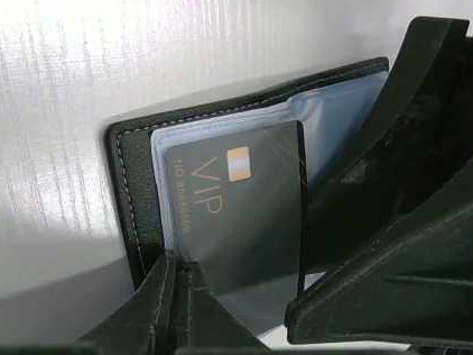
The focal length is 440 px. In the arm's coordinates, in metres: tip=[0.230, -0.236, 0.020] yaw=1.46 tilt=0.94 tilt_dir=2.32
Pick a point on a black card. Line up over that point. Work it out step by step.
Black card: at (240, 206)
Where the gripper would land: (171, 266)
Offset right in the image ≈ 0.021 m
Offset up in the image ≈ 0.020 m
Image right, in the arm's axes = (cos(yaw), sin(yaw)) = (cos(1.46), sin(1.46)) = (0.111, 0.994)
Image up, in the arm's axes = (-sin(yaw), cos(yaw)) = (-0.994, 0.111)
Move = offset right × image right + offset up × image up = 0.021 × (0.111, 0.994) + 0.020 × (-0.994, 0.111) = (-0.018, 0.023) m
New position = tip + move = (0.230, -0.236) + (-0.018, 0.023) = (0.212, -0.213) m
Distance to move = √((-0.018)² + 0.023²) = 0.029 m
Lined up before the move (within 0.02 m)? 0.029 ≥ 0.02, so no
